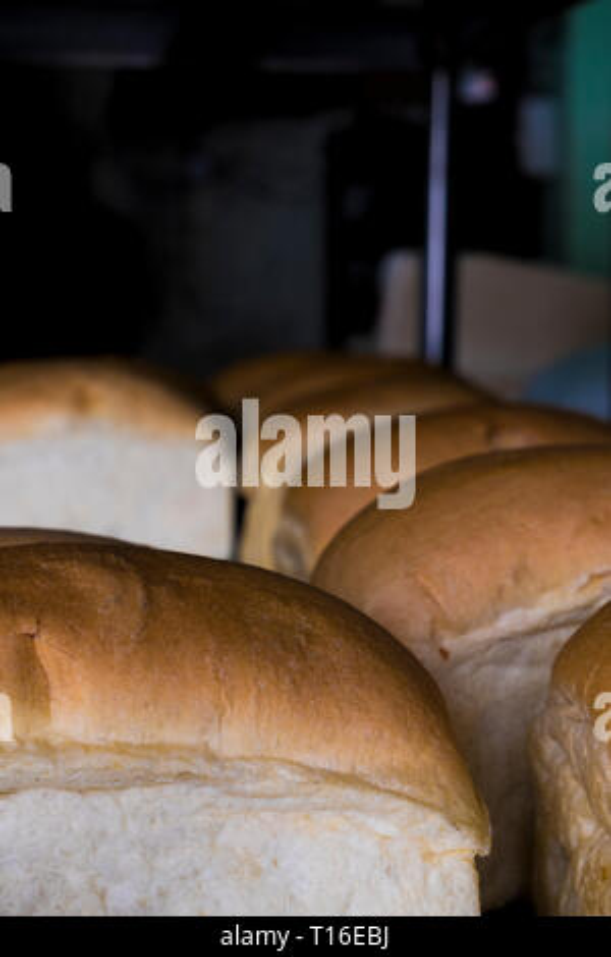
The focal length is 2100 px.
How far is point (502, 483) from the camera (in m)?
1.402
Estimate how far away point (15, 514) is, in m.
1.853
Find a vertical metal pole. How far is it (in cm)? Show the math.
Position in the image: (438, 227)
Endpoints: (436, 363), (440, 66)
Apparent span = sqrt((440 - 436)**2 + (363 - 66)**2) = 297 px
Physical span ~ 32.0 cm
Depth = focal length * physical span / apparent span = 2100 * 32.0 / 297 = 226.3 cm
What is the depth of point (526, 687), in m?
1.363
